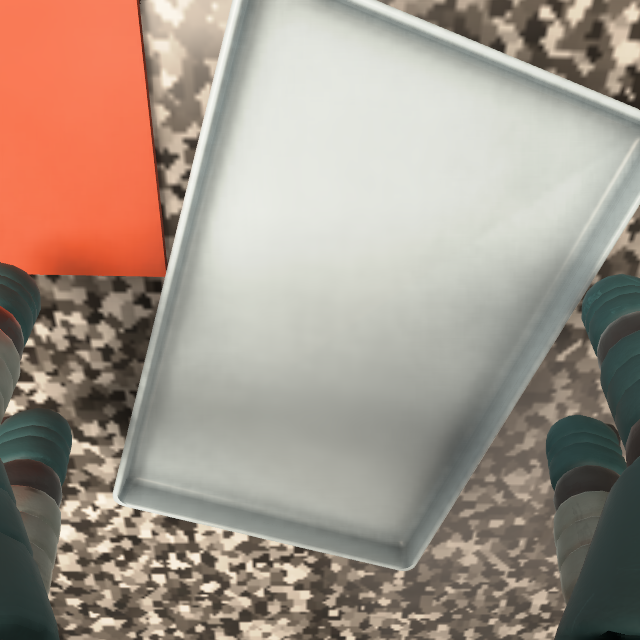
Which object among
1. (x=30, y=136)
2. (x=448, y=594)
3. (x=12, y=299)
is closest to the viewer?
(x=12, y=299)

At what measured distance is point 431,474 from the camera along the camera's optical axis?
0.177 metres

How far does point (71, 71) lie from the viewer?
0.122 meters

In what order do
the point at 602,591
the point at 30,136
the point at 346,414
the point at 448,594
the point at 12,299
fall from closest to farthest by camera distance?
the point at 602,591 → the point at 12,299 → the point at 30,136 → the point at 346,414 → the point at 448,594

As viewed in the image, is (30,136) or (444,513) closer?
(30,136)

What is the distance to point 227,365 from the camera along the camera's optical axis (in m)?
0.157

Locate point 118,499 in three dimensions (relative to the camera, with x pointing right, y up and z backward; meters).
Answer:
(-0.061, -0.054, -0.166)

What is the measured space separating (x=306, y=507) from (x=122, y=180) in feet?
0.382

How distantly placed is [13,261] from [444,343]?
117mm

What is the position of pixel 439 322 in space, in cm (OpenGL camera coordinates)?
(3.3, -0.1, -15.2)

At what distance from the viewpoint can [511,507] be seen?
0.188 m

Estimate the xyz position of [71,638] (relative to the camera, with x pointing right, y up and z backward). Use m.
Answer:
(-0.098, -0.125, -0.216)

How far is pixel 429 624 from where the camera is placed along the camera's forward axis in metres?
0.216

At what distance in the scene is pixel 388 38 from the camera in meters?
0.120

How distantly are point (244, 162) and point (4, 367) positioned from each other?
7.1 centimetres

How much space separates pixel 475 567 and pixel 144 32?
0.198 m

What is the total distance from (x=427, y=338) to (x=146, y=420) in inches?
3.41

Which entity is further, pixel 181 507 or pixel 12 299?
pixel 181 507

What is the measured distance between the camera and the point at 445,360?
0.157 metres

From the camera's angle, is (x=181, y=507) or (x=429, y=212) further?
(x=181, y=507)

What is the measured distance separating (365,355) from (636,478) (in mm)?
96

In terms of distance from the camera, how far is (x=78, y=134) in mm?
128

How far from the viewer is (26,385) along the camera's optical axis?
0.533ft
